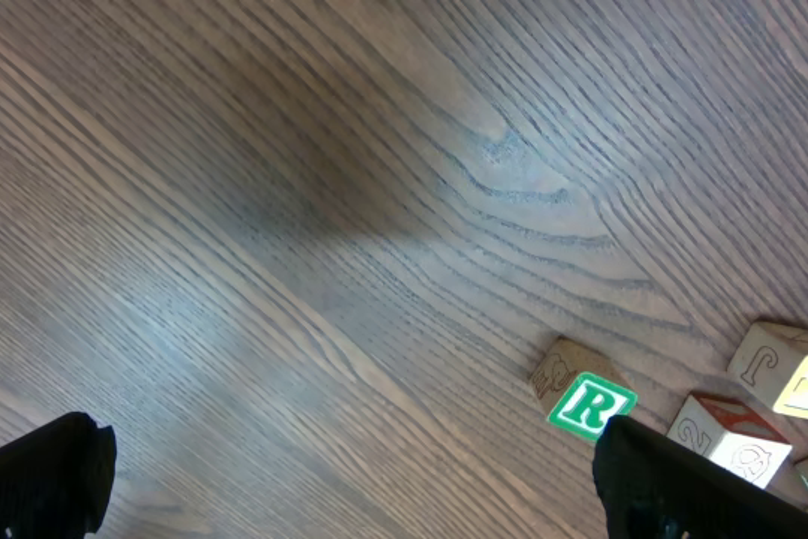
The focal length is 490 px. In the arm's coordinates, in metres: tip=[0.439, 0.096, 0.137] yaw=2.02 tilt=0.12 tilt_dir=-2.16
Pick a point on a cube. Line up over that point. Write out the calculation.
Cube: at (582, 391)
Going straight down, the gripper lands at: (355, 237)
Offset right in the picture: about 0.103 m
Offset up in the picture: about -0.058 m
Picture right, in the arm's axes = (cos(yaw), sin(yaw)) = (cos(2.02), sin(2.02)) = (-0.434, 0.901)
Picture up, in the arm's axes = (-sin(yaw), cos(yaw)) = (-0.901, -0.434)
Move = offset right * picture right + offset up * picture up = 0.103 * (-0.434, 0.901) + (-0.058) * (-0.901, -0.434) = (0.008, 0.118) m
New position = tip + move = (0.439, 0.096) + (0.008, 0.118) = (0.447, 0.214) m
Distance to move = sqrt(0.008^2 + 0.118^2) = 0.118 m
Lined up already (within 0.02 m)? 0.118 >= 0.02, so no
